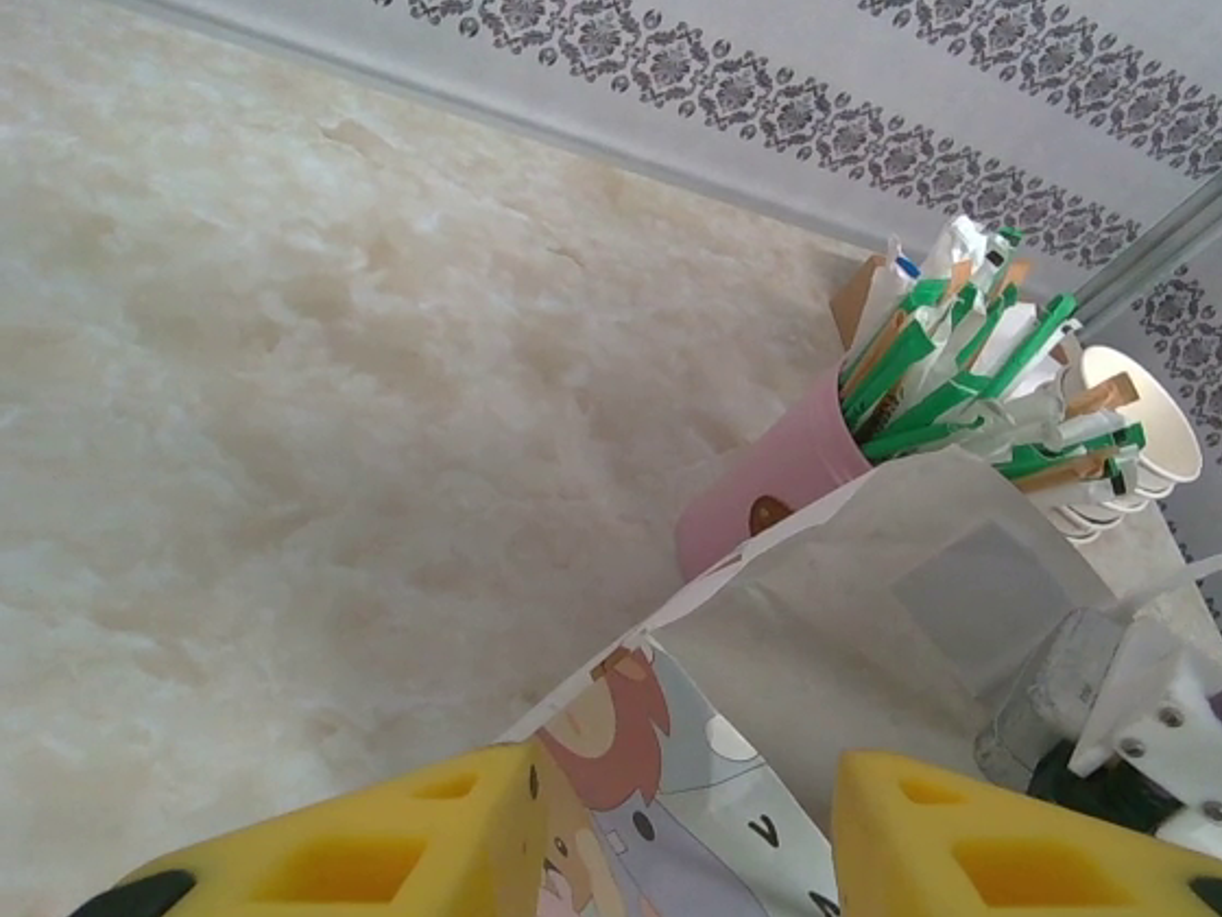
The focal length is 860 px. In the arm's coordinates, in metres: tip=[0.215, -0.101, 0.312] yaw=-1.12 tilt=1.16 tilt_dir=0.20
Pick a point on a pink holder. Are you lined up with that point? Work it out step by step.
Pink holder: at (808, 455)
Where the gripper would land, going straight down: below the picture
Error right in the picture ≈ 0.160 m
Error up in the picture ≈ 0.222 m
Picture right, in the arm's axes = (cos(yaw), sin(yaw)) = (cos(-1.12), sin(-1.12)) = (0.436, -0.900)
Picture up, in the arm's axes = (-sin(yaw), cos(yaw)) = (0.900, 0.436)
Move = error right × picture right + error up × picture up = 0.160 × (0.436, -0.900) + 0.222 × (0.900, 0.436) = (0.270, -0.047) m
Target = tip + move = (0.215, -0.101) + (0.270, -0.047) = (0.485, -0.148) m
Distance to move = √(0.270² + (-0.047)²) = 0.274 m
Lined up (within 0.02 m)? 0.274 ≥ 0.02, so no
